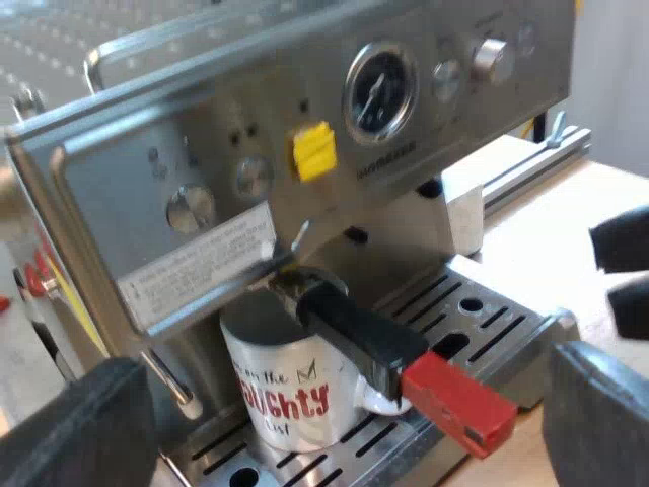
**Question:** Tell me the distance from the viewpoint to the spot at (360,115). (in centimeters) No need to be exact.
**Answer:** Approx. 28 cm.

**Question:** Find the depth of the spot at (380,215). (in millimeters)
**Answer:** Approx. 469 mm.

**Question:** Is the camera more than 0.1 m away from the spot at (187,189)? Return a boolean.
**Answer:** True

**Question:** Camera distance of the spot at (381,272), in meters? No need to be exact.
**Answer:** Approx. 0.50 m.

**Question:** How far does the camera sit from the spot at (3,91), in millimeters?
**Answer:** Approx. 227 mm.

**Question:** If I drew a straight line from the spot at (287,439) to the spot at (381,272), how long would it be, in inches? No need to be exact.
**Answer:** Approx. 6 in.

